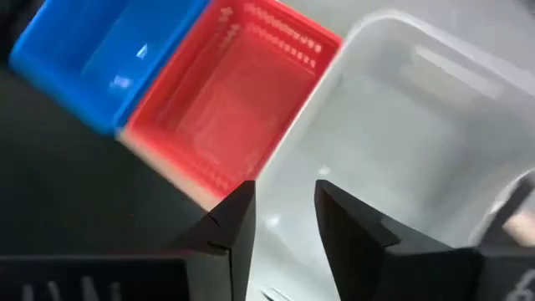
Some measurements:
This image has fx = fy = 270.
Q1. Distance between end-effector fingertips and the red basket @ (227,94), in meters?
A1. I'd put it at 0.208 m.

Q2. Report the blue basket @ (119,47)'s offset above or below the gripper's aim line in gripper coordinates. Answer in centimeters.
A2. It's 5.6 cm up.

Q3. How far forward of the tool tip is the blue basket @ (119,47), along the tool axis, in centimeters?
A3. 23.6 cm more.

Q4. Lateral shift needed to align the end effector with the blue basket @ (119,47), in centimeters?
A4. About 17.9 cm to the left.

